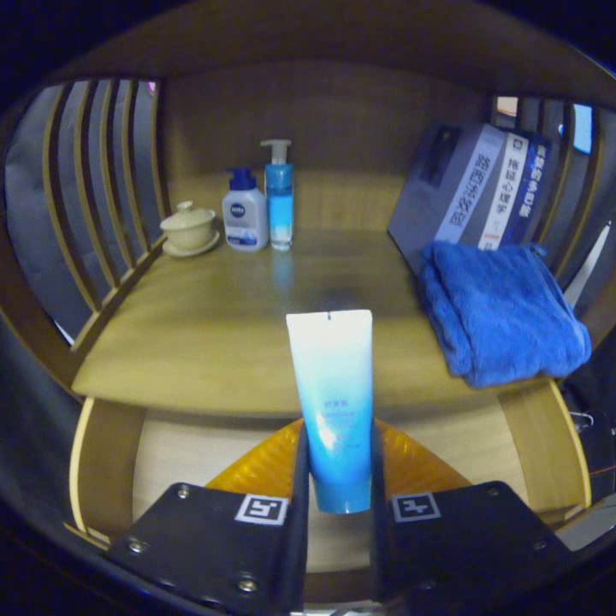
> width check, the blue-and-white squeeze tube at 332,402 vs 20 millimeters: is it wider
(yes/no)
yes
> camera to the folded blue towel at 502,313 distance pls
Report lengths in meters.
0.221 meters
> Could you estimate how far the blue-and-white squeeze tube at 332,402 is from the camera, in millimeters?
108 millimeters
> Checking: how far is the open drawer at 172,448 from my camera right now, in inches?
10.0 inches
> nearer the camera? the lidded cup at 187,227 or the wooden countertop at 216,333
the wooden countertop
